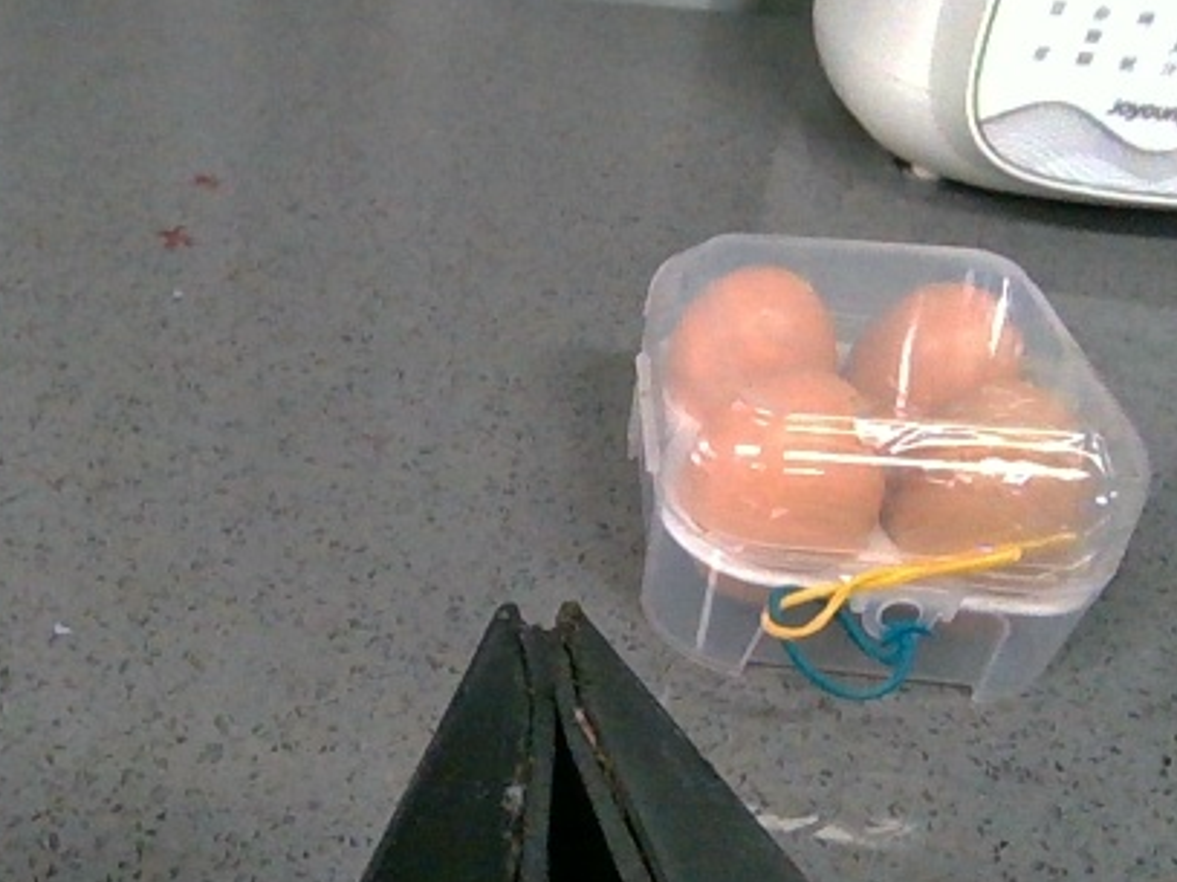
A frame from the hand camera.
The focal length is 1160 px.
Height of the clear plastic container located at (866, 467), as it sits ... 2.5 inches.
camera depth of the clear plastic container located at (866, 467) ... 9.2 inches.
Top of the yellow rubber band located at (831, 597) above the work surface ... 1.7 inches.
